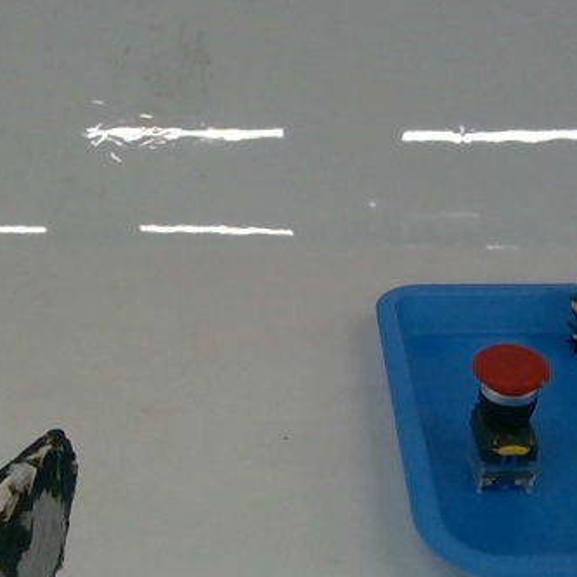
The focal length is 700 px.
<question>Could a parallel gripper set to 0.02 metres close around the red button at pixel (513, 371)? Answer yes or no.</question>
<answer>No.</answer>
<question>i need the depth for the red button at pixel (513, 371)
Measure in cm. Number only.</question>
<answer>34.4</answer>
